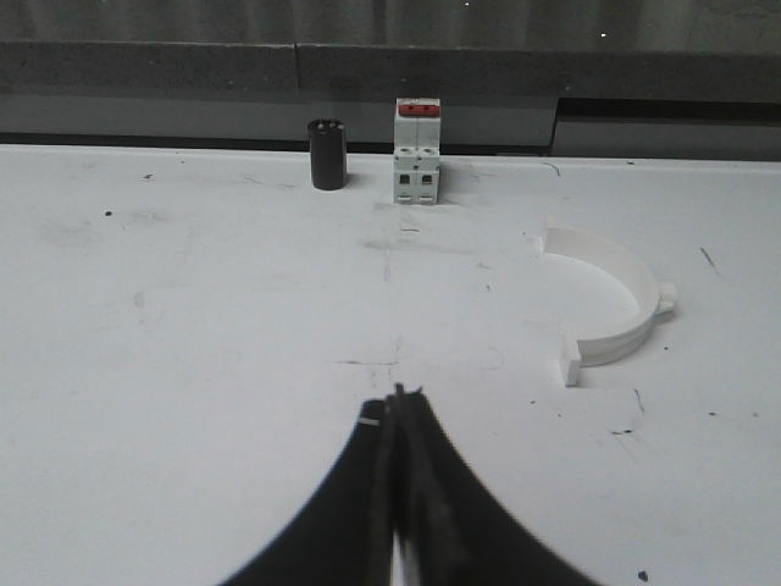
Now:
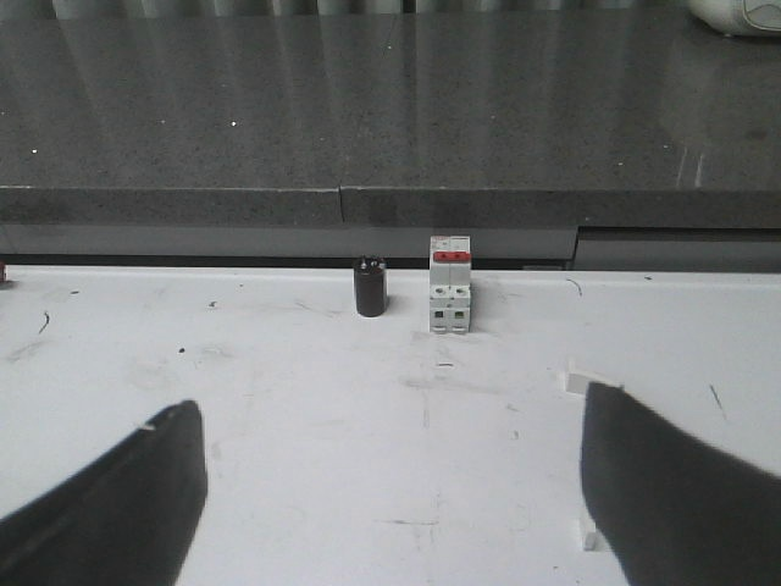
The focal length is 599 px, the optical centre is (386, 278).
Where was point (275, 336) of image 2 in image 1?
[218, 204]
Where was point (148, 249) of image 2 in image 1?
[78, 124]
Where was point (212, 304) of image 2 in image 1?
[148, 177]
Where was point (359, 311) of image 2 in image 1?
[315, 185]
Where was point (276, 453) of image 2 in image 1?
[211, 303]
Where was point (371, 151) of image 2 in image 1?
[333, 21]
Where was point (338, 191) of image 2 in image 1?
[294, 47]
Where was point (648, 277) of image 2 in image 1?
[630, 162]
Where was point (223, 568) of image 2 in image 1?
[137, 405]
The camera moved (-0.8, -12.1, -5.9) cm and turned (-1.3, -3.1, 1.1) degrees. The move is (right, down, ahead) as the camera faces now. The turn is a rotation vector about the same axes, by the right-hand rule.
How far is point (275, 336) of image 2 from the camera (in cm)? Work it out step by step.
Match in image 1: (218, 204)
Lens distortion: small
Without the rotation = (218, 204) rotated by (1.3, 3.1, -1.1) degrees = (251, 194)
Parallax in y = 194 − 336 = -142 px
Pixels from centre = 194 − 278 = -84 px
Depth = (focal length × move down − pixels from centre × move ahead) / parallax = (599 × (-12.1) − (-84) × (-5.9)) / (-142) = (-7247.9 − 495.6) / (-142) = -7743.5 / (-142) = 54.5 cm
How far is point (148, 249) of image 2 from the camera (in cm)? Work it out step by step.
Match in image 1: (78, 124)
Lens distortion: small
Without the rotation = (78, 124) rotated by (1.3, 3.1, -1.1) degrees = (113, 119)
Parallax in y = 119 − 249 = -130 px
Pixels from centre = 119 − 278 = -159 px
Depth = (focal length × move down − pixels from centre × move ahead) / parallax = (599 × (-12.1) − (-159) × (-5.9)) / (-130) = (-7247.9 − 938.1) / (-130) = -8186 / (-130) = 63.0 cm
